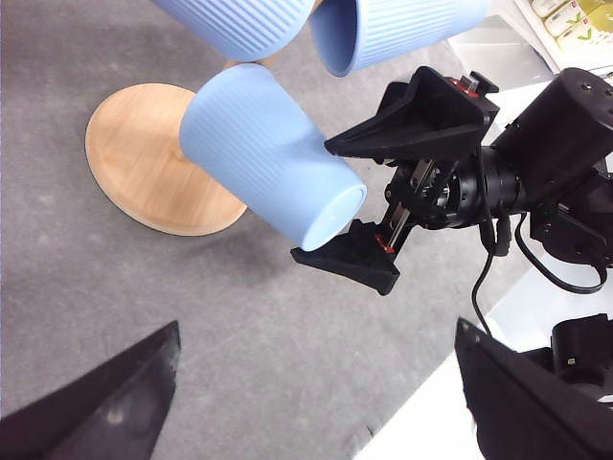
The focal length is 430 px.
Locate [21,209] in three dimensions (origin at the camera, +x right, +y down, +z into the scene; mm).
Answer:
(-213, -14, 313)

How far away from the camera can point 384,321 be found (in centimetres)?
47.9

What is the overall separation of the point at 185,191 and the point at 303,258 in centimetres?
13.8

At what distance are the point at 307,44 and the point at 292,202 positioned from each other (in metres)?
0.417

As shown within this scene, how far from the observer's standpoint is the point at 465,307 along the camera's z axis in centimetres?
57.4

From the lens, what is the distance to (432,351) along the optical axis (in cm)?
50.5

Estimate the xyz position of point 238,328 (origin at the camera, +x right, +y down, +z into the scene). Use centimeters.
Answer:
(-6.9, 8.5, 37.4)

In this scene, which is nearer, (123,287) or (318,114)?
(123,287)

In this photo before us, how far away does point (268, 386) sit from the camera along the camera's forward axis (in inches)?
14.56

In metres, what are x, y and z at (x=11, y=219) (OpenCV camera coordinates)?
(-0.216, -0.007, 0.307)

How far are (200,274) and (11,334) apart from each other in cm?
13.7

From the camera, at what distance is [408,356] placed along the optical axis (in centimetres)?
48.0

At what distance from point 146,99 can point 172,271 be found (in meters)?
0.161

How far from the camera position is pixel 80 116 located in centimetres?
36.7

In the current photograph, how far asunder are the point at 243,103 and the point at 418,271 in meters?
0.364

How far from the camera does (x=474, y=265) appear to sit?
62.4 centimetres

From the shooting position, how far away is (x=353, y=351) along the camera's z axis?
0.438 meters

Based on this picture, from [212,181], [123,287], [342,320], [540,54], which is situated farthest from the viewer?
[540,54]

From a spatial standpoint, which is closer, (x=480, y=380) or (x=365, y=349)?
(x=480, y=380)

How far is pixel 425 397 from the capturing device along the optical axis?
472 millimetres

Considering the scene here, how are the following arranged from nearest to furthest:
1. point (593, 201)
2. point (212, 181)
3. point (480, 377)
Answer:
point (480, 377) → point (593, 201) → point (212, 181)

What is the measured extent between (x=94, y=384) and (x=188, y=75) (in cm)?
42.1

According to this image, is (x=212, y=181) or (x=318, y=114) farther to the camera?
(x=318, y=114)
